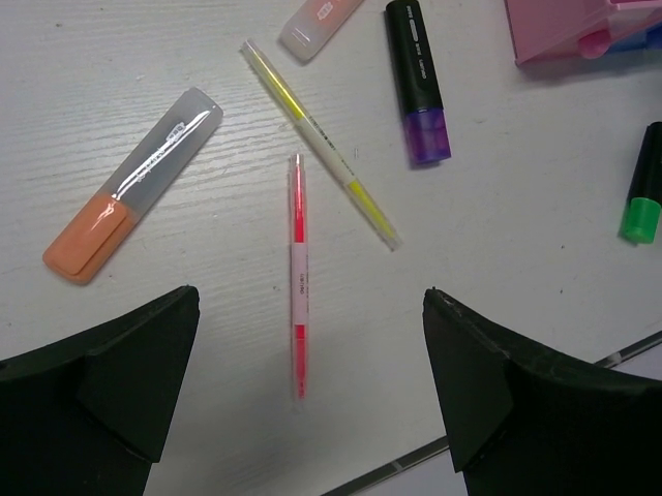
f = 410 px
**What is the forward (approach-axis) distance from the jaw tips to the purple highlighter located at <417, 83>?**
That'd be 6.4 inches.

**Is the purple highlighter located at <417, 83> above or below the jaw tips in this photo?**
In the photo, the purple highlighter located at <417, 83> is above the jaw tips.

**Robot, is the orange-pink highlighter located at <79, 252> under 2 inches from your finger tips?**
No

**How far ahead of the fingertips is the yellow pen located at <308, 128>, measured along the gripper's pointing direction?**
5.1 inches or so.

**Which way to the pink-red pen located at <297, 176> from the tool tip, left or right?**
I'm going with left.

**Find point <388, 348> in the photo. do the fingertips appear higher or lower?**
In the photo, the fingertips appear higher than point <388, 348>.

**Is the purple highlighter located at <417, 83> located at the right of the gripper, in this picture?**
Yes

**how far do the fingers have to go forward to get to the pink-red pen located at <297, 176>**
The pink-red pen located at <297, 176> is 4.2 inches ahead.

